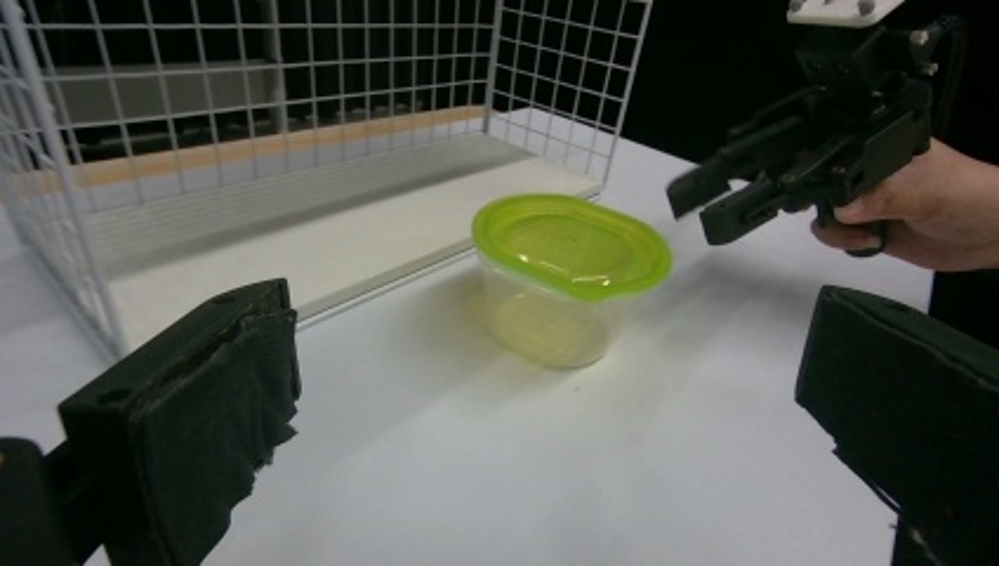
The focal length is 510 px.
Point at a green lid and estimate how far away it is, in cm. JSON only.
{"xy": [580, 248], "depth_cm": 29.4}
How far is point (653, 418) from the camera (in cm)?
25.4
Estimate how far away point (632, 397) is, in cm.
26.5
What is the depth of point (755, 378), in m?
0.29
